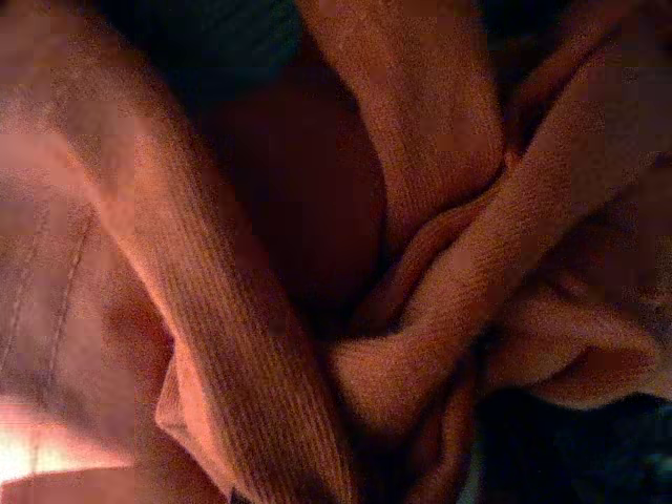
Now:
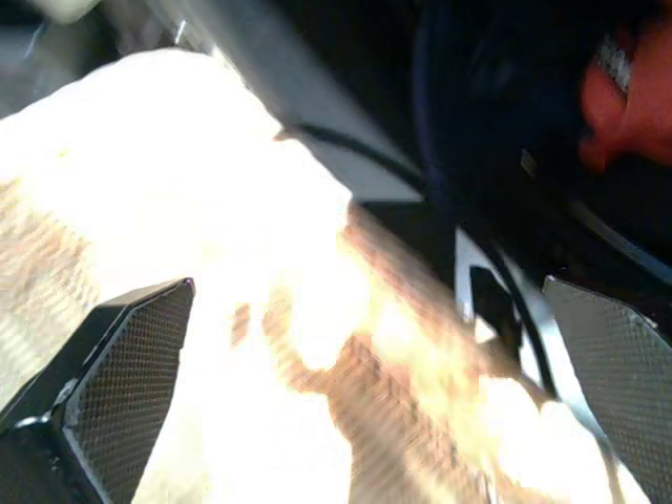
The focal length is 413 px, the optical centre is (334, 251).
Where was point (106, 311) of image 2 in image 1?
on the gripper
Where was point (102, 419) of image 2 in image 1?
on the gripper
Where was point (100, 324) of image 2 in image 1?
on the gripper
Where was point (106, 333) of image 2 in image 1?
on the gripper
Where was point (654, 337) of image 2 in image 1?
moved
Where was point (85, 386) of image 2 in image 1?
on the gripper
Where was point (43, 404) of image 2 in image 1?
on the gripper
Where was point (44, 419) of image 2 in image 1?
moved
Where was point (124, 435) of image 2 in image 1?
on the gripper
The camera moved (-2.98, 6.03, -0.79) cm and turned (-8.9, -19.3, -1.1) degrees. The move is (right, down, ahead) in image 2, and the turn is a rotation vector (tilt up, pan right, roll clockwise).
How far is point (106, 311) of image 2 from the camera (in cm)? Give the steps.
In image 1: it moves with the camera, so can't triangulate
Depth by eye ≈ 7.8 cm
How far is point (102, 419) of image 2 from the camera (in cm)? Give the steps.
In image 1: it moves with the camera, so can't triangulate
Depth by eye ≈ 6.6 cm
